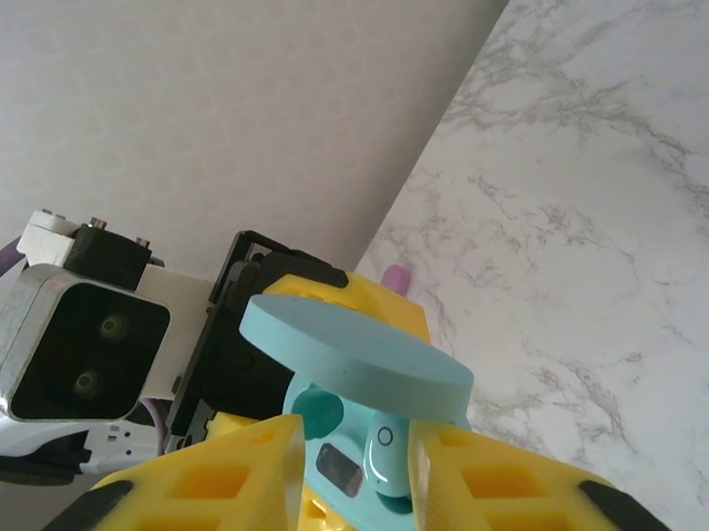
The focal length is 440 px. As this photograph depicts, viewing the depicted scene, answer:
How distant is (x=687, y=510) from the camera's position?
31.9 cm

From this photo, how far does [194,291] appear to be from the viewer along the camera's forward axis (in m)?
0.174

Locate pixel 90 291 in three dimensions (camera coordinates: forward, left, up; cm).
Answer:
(12.8, 7.8, -0.7)

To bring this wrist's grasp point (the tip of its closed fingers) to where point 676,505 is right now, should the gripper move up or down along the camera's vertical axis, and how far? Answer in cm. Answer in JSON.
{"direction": "down", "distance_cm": 14.2}

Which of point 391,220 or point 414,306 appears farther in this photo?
point 391,220

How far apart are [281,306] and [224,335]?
0.244 feet

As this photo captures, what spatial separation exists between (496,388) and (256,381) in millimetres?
372

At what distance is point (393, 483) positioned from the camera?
0.098m

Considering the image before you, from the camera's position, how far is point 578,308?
43.6cm

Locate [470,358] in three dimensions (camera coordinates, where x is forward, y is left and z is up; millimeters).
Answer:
(519, -137, -107)

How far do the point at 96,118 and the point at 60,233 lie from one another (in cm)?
52.8

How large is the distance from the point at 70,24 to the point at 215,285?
21.25 inches

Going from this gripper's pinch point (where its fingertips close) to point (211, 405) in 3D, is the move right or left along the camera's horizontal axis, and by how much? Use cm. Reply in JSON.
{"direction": "left", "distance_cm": 5.2}

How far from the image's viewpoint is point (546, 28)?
611 millimetres

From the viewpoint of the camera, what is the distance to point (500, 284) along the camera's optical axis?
521 millimetres

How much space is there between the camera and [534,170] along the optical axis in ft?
1.772

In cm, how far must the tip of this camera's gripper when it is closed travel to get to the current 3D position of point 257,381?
8.8

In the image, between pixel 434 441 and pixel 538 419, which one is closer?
pixel 434 441

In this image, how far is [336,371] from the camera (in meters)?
0.080

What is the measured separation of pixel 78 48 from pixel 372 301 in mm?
604

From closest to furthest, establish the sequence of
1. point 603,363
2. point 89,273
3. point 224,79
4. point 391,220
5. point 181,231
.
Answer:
1. point 89,273
2. point 603,363
3. point 224,79
4. point 181,231
5. point 391,220

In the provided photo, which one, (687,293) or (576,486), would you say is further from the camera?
(687,293)

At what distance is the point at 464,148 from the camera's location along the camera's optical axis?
66.0cm

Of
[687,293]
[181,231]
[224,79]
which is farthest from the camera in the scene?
[181,231]

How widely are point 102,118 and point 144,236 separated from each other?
17.4 centimetres

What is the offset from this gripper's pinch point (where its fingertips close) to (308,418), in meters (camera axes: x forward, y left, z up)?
(0.031, 0.013, -0.007)

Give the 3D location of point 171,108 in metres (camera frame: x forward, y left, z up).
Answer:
(0.609, 0.257, 0.225)
